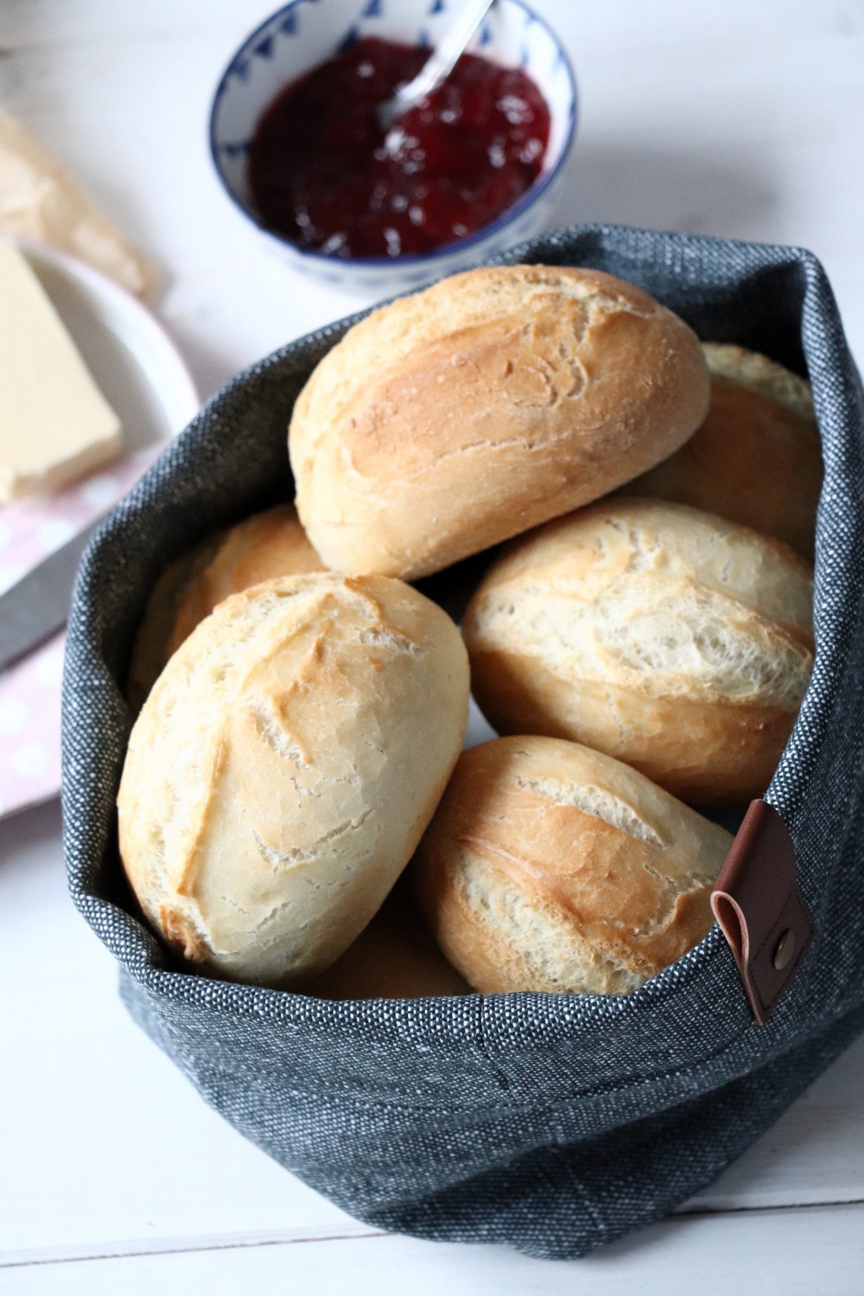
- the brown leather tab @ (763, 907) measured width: 2.1 centimeters.
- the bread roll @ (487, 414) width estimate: 6.5 centimeters.
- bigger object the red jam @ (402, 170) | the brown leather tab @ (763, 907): The red jam.
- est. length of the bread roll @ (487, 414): 10.8 centimeters.
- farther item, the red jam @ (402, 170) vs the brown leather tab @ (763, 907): The red jam.
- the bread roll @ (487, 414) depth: 44.0 centimeters.
